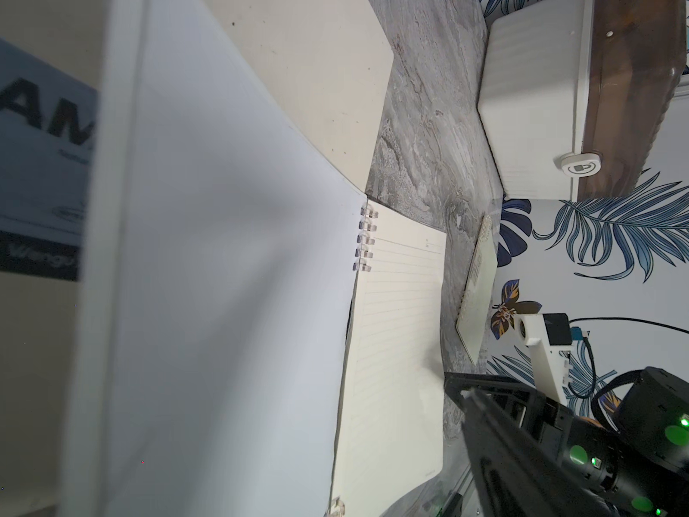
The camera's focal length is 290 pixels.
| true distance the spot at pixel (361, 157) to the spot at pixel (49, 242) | 7 inches |
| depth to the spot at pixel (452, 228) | 15 inches |
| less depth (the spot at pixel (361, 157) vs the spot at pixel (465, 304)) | The spot at pixel (361, 157) |
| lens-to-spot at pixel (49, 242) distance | 4 inches |
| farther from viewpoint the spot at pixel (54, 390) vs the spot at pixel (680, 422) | The spot at pixel (680, 422) |
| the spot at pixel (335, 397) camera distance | 8 inches |
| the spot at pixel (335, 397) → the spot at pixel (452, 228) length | 11 inches |
